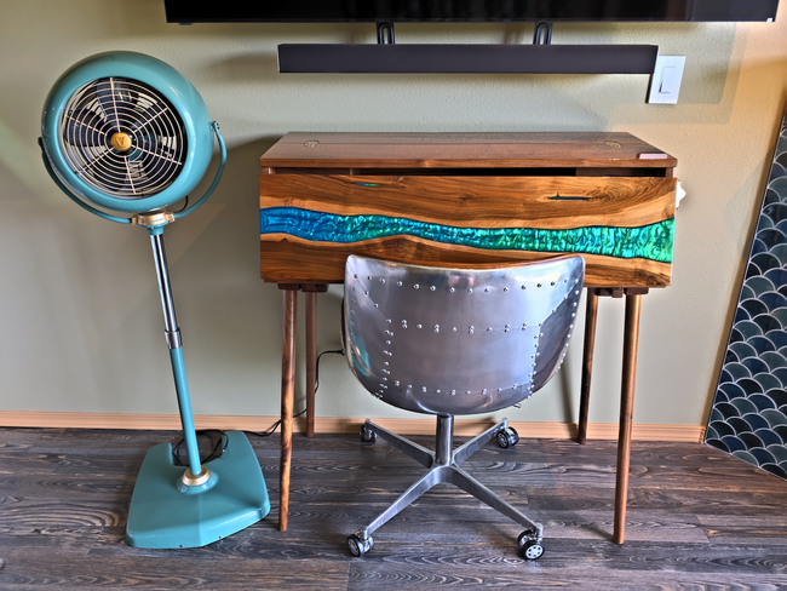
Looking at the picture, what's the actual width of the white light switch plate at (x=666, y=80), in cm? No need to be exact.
7

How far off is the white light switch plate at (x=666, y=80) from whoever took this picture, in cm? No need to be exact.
215

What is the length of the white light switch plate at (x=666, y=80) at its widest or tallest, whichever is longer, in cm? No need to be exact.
12

